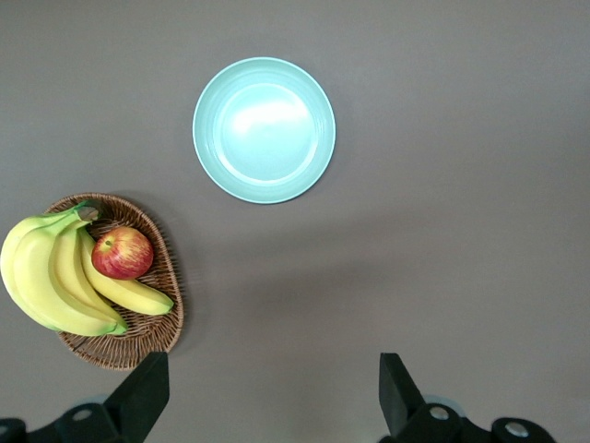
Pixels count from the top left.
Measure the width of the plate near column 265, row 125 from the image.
~19.7 centimetres.

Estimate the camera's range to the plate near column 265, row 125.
~51.0 centimetres.

